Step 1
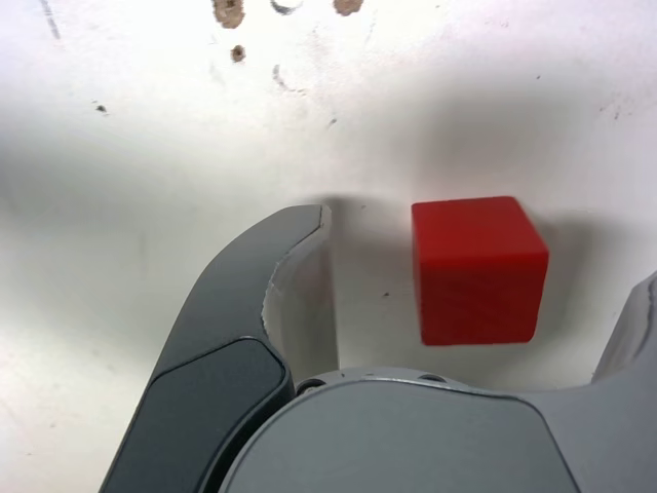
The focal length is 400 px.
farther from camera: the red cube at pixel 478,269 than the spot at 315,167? nope
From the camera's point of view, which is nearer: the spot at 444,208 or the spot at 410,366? spot at 444,208
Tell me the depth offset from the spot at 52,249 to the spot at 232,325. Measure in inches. -4.6
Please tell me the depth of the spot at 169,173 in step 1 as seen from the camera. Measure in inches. 6.5
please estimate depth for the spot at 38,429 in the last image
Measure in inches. 11.4
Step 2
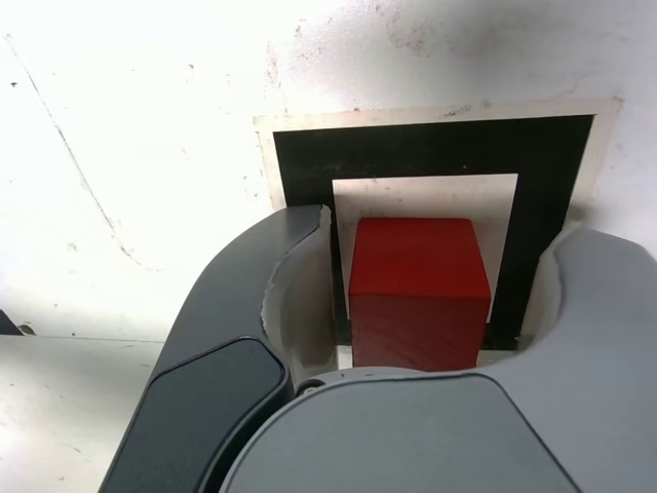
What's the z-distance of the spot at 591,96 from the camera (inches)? 4.5
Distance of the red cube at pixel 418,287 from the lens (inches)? 4.6
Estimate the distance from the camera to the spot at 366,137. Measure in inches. 5.1
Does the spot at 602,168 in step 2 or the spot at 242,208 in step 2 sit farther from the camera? spot at 242,208 in step 2
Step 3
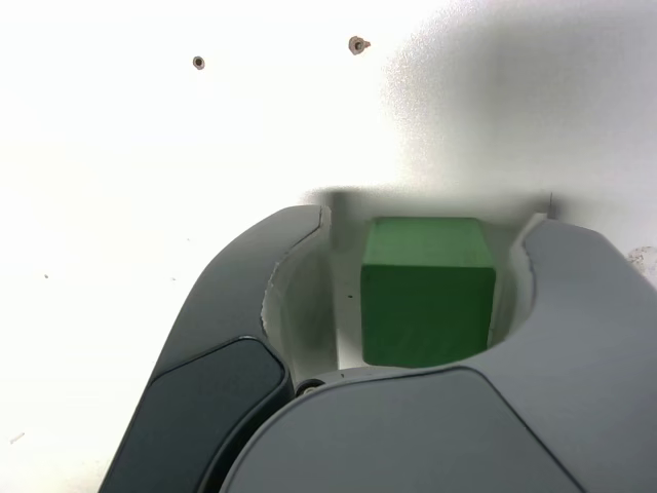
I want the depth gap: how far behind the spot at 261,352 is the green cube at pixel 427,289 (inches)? 1.8
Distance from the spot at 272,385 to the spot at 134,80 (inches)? 5.4
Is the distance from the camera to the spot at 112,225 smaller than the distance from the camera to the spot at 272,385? nope
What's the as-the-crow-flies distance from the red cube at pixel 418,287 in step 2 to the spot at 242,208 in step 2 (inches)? 2.9
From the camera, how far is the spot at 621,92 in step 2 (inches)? 4.4
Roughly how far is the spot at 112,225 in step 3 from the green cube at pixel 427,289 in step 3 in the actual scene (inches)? 5.7
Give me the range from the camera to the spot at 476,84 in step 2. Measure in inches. 4.6
